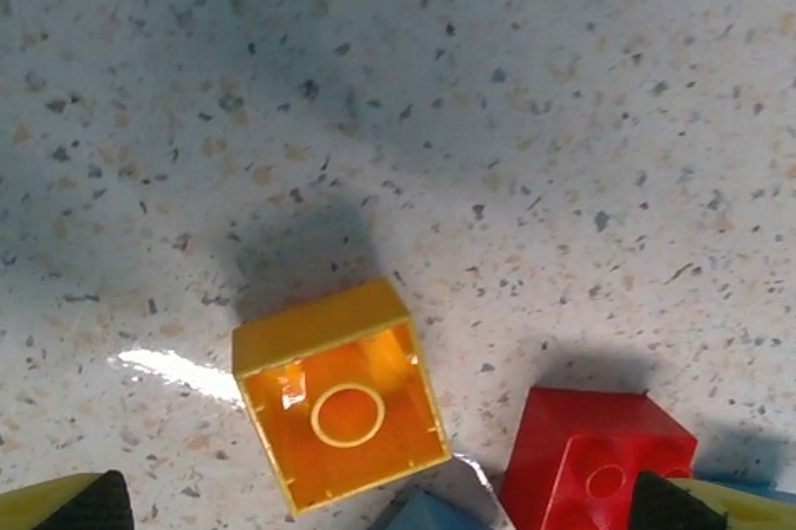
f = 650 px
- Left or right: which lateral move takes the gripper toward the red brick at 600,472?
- Right
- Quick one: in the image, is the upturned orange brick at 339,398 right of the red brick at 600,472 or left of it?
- Left
